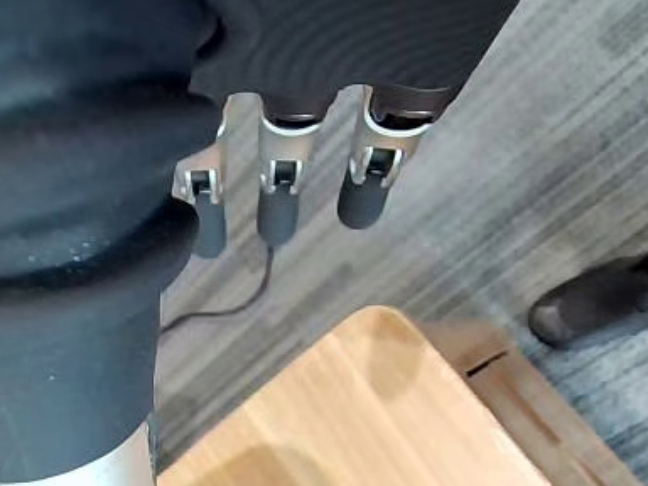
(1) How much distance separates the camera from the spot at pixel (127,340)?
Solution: Close to 6.0 centimeters.
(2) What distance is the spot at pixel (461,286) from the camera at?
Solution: Approximately 61.8 centimeters.
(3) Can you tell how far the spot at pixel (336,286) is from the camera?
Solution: Roughly 65.7 centimeters.
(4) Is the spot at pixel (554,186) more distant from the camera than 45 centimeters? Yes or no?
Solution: Yes
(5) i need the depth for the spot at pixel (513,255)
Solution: I'd say 61.3 centimeters.
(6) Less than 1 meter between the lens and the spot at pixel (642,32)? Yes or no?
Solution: Yes
